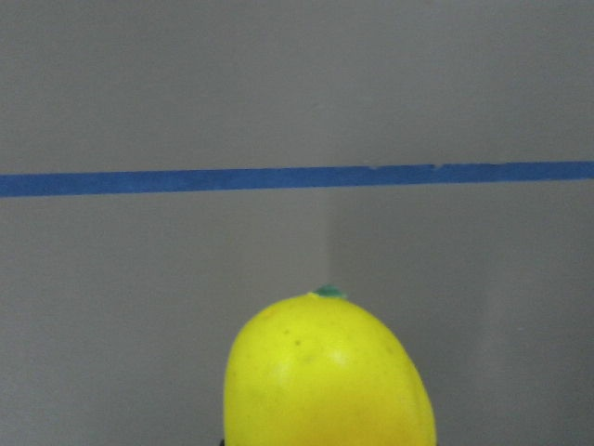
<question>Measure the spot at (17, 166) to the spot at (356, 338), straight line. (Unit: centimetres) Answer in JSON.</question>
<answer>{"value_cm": 18.0}</answer>
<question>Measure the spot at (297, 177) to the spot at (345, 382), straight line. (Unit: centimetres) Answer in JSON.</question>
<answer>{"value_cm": 11.9}</answer>
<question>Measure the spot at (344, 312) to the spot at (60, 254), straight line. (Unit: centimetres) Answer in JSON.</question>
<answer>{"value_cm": 14.7}</answer>
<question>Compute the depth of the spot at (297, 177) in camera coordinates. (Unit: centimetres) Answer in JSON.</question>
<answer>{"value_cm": 22.7}</answer>
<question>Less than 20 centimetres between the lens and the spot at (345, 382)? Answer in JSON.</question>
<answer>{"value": true}</answer>
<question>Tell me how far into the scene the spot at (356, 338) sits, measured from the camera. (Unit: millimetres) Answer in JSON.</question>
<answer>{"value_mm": 146}</answer>
